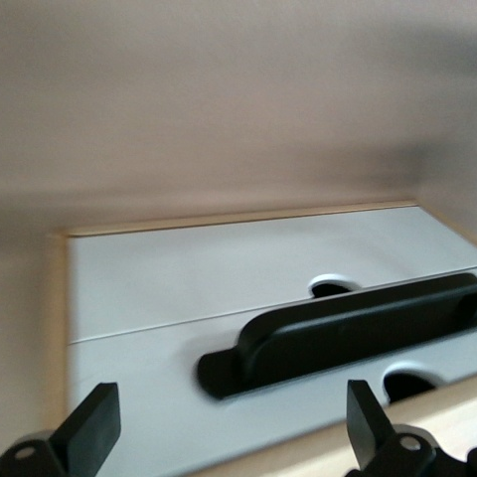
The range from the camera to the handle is 0.215 m.
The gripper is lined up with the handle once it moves 0.064 m to the right and 0.009 m up.
